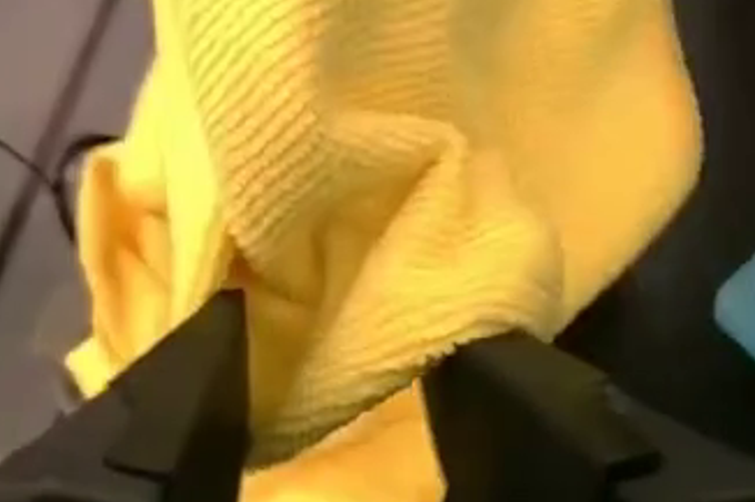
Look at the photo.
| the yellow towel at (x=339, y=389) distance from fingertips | 1.1 cm |
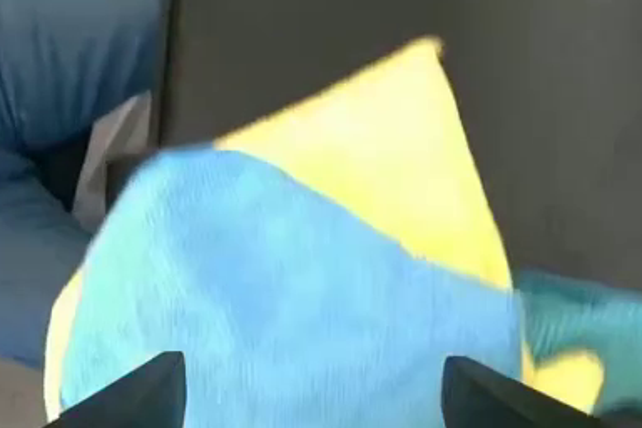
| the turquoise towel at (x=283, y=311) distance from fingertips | 6.0 cm |
